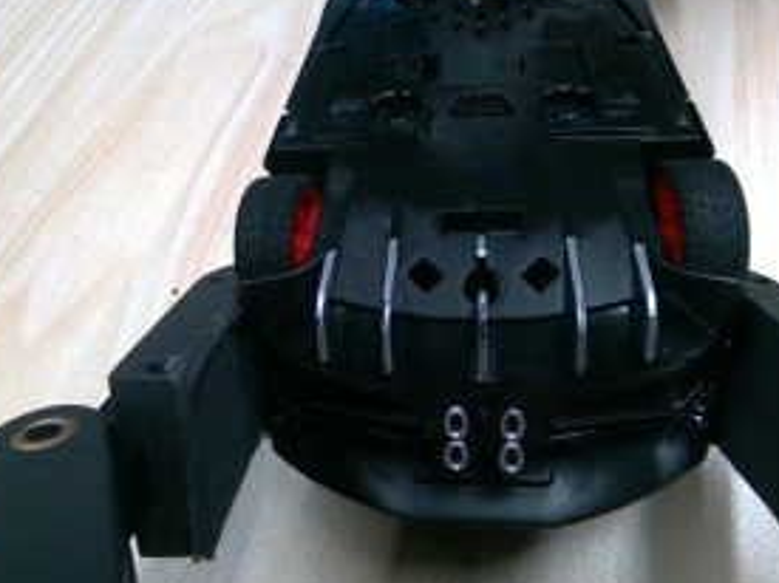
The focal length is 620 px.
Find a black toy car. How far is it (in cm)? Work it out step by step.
Position in the image: (494, 216)
Edge pixels: (247, 195), (733, 278)
Span in pixels = √((733 − 247)² + (278 − 195)²) = 493 px
Actual span ≈ 5.9 cm
Distance = focal length × actual span / span in pixels = 620 × 5.9 / 493 = 7.4 cm
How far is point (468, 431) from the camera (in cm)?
6.9
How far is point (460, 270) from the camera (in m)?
0.069
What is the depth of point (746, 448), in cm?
7.5
